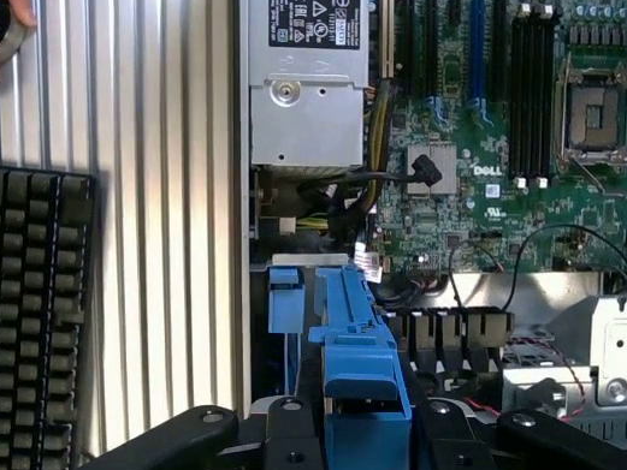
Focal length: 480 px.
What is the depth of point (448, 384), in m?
0.35
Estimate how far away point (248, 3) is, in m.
0.25
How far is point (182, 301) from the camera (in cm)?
43.3
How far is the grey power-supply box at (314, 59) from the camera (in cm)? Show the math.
Real span: about 6.5 cm
Endpoints: (249, 59), (367, 59)
Apparent span = 367 - 249 = 118 px
Distance = focal length * real span / apparent span = 480 * 6.5 / 118 = 26.4 cm
